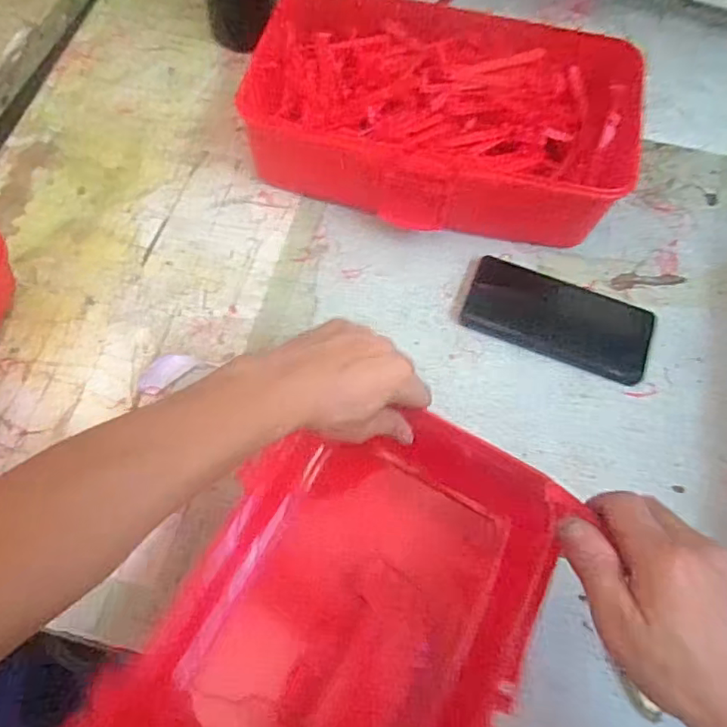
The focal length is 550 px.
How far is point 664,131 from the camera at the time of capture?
2.143 ft

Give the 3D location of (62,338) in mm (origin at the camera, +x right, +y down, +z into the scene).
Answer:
(-273, -21, 484)

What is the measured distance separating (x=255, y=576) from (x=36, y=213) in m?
0.418

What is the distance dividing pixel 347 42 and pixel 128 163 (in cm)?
25.6

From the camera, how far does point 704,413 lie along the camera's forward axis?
1.621ft

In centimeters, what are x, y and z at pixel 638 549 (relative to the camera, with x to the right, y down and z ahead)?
(13.8, 9.5, 28.3)

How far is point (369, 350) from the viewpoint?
1.187ft

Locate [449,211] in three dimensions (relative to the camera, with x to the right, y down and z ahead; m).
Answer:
(0.076, -0.137, 0.524)

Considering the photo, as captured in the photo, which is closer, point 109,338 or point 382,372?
point 382,372

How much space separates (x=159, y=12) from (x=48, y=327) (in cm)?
42.8

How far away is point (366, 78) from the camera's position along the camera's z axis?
572 mm

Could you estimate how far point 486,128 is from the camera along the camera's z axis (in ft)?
1.850

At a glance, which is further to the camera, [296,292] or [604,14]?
[604,14]

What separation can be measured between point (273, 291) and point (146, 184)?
18.4 cm

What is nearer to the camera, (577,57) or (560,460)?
(560,460)

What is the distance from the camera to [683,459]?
0.476m

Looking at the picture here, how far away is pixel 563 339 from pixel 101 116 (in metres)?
0.535

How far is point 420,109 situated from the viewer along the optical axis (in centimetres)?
55.3

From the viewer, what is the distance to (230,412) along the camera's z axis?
1.001ft

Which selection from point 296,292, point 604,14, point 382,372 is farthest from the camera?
point 604,14

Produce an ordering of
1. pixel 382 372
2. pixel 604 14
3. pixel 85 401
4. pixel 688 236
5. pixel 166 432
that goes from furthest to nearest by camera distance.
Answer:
pixel 604 14 > pixel 688 236 > pixel 85 401 > pixel 382 372 > pixel 166 432

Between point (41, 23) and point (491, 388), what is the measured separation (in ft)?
2.124

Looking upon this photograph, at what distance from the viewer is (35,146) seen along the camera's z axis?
1.881ft
